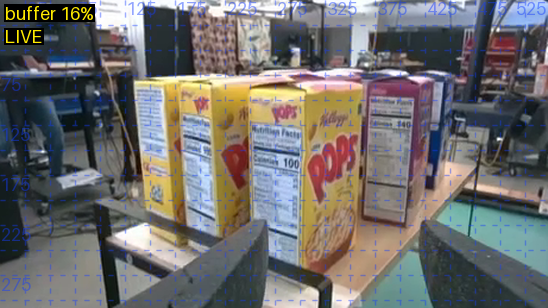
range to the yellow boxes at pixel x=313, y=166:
23 centimeters
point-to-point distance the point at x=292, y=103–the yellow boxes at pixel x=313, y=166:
4 centimeters
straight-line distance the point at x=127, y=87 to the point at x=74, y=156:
110 centimeters
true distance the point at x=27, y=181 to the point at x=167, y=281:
397 centimeters
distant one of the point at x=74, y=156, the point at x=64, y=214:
The point at x=74, y=156
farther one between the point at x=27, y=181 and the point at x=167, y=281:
The point at x=27, y=181
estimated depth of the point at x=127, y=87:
387 centimeters
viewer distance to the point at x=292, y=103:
22 centimeters
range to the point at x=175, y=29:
588 centimeters
